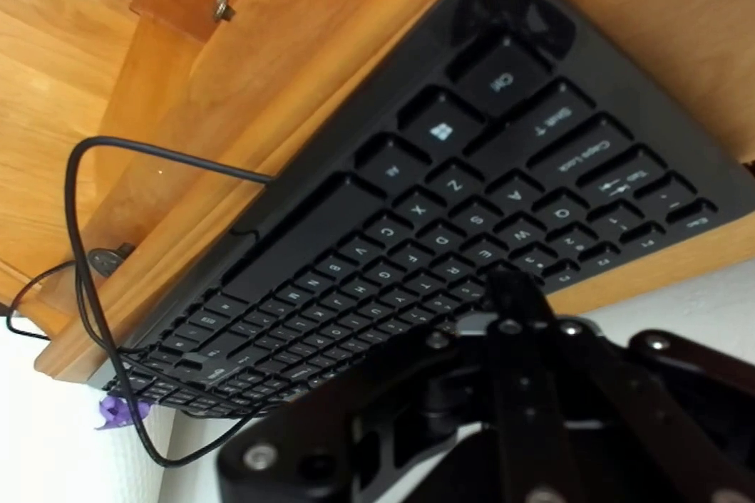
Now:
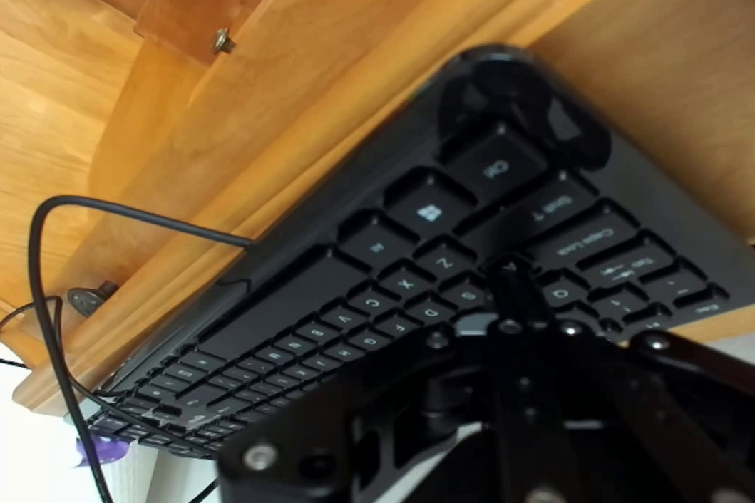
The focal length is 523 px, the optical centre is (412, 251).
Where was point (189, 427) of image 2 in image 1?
[209, 383]
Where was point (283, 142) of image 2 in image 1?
[300, 80]
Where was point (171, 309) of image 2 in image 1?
[193, 257]
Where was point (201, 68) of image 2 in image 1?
[197, 43]
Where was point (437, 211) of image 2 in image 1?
[448, 129]
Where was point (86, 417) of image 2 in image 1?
[110, 377]
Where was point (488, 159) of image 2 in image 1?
[494, 73]
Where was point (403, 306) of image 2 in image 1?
[416, 236]
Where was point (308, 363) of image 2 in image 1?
[325, 302]
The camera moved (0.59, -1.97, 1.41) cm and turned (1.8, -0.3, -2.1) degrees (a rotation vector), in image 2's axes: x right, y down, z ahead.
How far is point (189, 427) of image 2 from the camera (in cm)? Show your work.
Match in image 1: (209, 383)
Lens distortion: small
Corrected for the turn = (209, 383) rotated by (-1.8, 0.3, 2.1) degrees = (205, 393)
Shift in y = 393 - 427 = -34 px
Pixels from centre = 393 - 251 = 142 px
Depth = (focal length × move down - pixels from centre × move ahead) / shift = (523 × (-1.97) - 142 × 1.41) / (-34) = (-1030.31 - 200.22) / (-34) = -1230.53 / (-34) = 36.2 cm
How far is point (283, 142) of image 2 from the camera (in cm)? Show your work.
Match in image 1: (300, 80)
Lens distortion: small
Corrected for the turn = (300, 80) rotated by (-1.8, 0.3, 2.1) degrees = (310, 94)
Shift in y = 94 - 142 = -48 px
Pixels from centre = 94 - 251 = -157 px
Depth = (focal length × move down - pixels from centre × move ahead) / shift = (523 × (-1.97) - (-157) × 1.41) / (-48) = (-1030.31 - (-221.37)) / (-48) = -808.94 / (-48) = 16.9 cm
